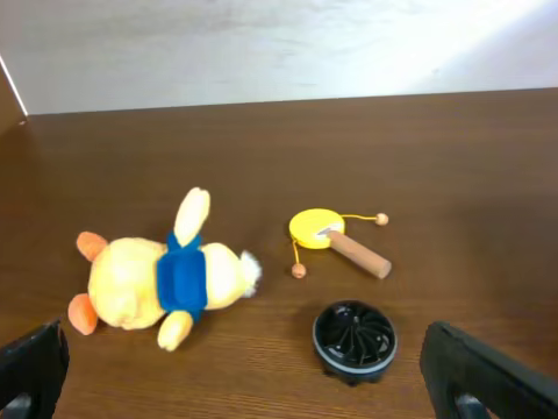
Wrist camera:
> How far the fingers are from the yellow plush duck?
173 mm
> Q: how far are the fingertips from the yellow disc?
262 mm
